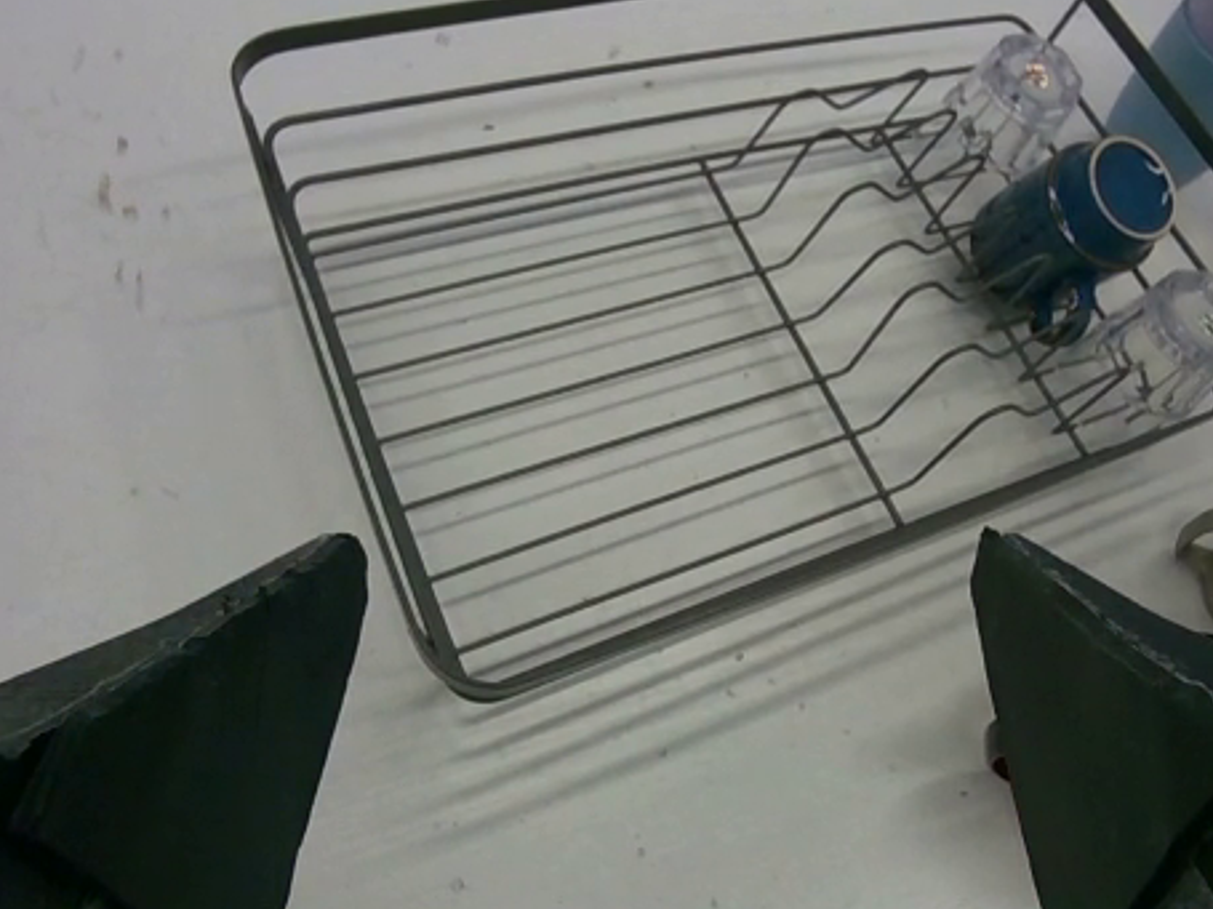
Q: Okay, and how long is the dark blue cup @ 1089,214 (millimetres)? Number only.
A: 94
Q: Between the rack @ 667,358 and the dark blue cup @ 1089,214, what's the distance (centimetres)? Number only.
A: 20
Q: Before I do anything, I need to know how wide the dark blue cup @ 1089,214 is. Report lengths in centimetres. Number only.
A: 6
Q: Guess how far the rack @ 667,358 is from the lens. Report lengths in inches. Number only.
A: 19
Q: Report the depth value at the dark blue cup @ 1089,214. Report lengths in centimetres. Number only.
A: 46
